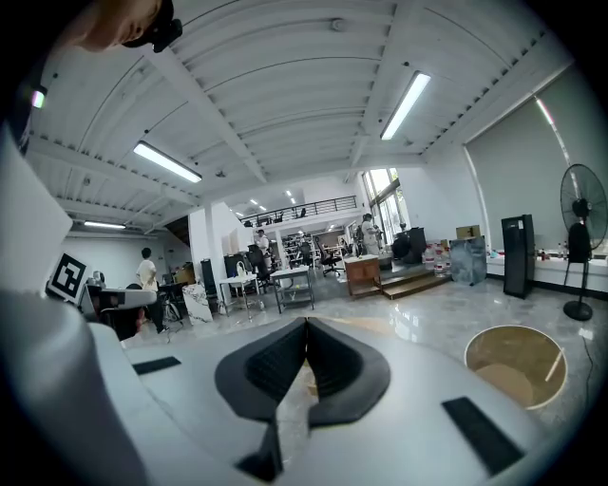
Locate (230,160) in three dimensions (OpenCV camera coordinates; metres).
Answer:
(-1.354, -1.517, 2.183)

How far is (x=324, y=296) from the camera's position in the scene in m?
2.952

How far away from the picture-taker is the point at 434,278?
2.255m

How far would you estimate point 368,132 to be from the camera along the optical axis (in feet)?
5.881

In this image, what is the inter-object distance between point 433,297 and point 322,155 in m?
3.294

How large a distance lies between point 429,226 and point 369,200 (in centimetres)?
251.5

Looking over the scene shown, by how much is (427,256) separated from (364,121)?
296.0 cm

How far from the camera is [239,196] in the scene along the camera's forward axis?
3203 mm

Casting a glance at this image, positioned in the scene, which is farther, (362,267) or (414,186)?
(414,186)

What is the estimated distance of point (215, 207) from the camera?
3219mm

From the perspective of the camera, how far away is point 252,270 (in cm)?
332.7

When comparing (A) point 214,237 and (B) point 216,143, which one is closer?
(B) point 216,143

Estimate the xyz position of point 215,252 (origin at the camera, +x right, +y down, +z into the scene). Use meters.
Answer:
(-2.111, 0.149, 3.020)

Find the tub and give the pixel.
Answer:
(513, 365)

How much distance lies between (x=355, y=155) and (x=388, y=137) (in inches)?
31.69

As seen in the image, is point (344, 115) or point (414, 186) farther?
point (414, 186)

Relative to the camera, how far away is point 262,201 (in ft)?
17.307

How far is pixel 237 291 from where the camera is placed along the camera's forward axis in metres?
3.115
